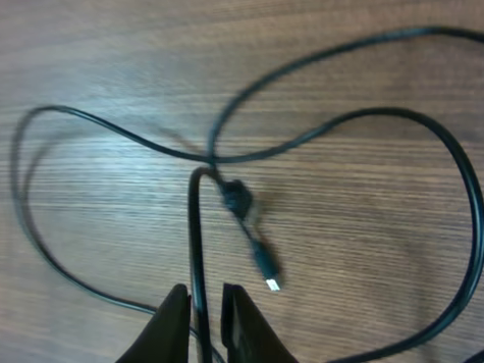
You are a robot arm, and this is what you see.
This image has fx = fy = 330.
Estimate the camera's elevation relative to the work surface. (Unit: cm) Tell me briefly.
It's 18.0 cm up.
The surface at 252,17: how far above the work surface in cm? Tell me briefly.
Its height is 0.0 cm.
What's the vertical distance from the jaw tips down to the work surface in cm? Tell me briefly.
The tips are 9.0 cm up.
